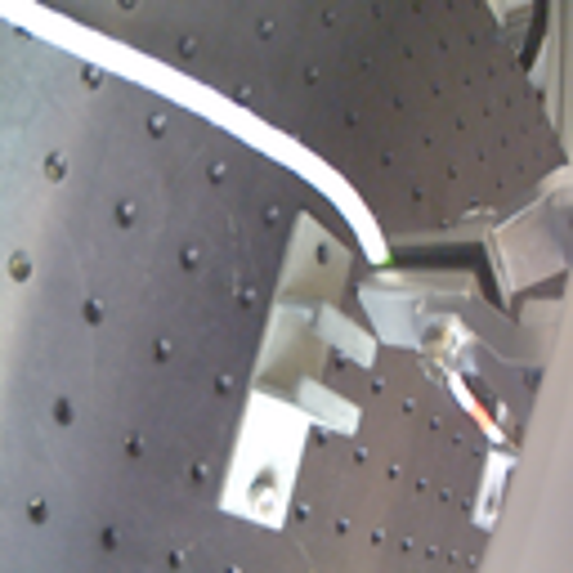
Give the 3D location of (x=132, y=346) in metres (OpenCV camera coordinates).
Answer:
(-0.046, 0.014, 0.138)

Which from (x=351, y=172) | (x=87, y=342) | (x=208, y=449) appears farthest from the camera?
(x=351, y=172)

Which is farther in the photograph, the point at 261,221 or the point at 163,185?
the point at 261,221

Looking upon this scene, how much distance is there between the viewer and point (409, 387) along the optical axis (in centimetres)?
21.5

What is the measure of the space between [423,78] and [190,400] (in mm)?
166

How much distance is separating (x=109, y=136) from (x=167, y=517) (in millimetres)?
92

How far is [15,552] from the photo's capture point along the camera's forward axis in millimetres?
114

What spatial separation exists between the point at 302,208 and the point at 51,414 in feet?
0.341

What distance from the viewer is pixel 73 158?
5.00 inches

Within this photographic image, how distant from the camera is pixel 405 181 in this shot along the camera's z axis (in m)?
0.214

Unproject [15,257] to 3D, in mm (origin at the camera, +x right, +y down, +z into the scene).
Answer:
(-74, -6, 117)

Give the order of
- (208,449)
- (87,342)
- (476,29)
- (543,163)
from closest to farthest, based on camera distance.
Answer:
1. (87,342)
2. (208,449)
3. (476,29)
4. (543,163)

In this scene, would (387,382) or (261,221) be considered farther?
(387,382)

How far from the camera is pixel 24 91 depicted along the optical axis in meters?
0.118

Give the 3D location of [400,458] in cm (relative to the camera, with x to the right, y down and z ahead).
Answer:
(5.6, 6.1, 21.1)

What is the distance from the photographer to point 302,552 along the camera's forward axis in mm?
176

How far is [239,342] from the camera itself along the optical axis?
0.527 feet

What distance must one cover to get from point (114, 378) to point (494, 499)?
23.8 centimetres

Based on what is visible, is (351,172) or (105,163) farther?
(351,172)

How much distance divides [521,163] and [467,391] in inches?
5.20

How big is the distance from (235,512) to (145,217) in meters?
0.082

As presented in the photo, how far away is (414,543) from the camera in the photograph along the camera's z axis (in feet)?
0.719

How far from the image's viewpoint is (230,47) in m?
0.159
